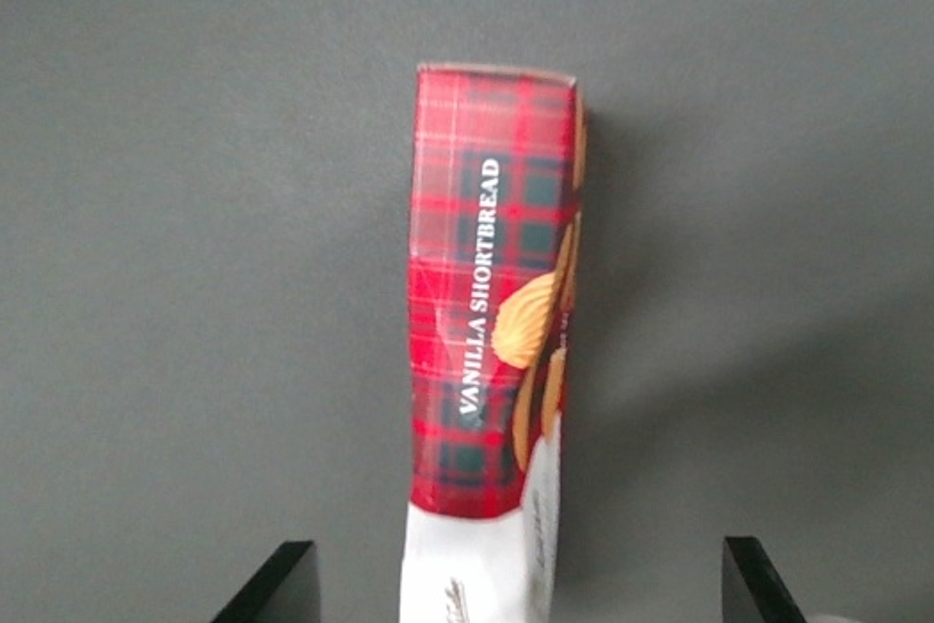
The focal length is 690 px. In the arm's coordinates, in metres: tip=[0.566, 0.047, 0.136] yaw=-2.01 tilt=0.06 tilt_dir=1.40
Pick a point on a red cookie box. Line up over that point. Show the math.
Red cookie box: at (493, 420)
Spot straight below the gripper: (529, 488)
Gap right in the picture ≈ -0.008 m
Gap up in the picture ≈ 0.024 m
Picture right, in the arm's axes = (cos(yaw), sin(yaw)) = (cos(-2.01), sin(-2.01)) = (-0.425, -0.905)
Picture up, in the arm's axes = (-sin(yaw), cos(yaw)) = (0.905, -0.425)
Move = gap right · picture right + gap up · picture up = -0.008 · (-0.425, -0.905) + 0.024 · (0.905, -0.425) = (0.025, -0.003) m
Goal = tip + move = (0.566, 0.047) + (0.025, -0.003) = (0.591, 0.044) m
Distance to move = √(0.025² + (-0.003)²) = 0.025 m
Already lined up (within 0.02 m)? 0.025 ≥ 0.02, so no
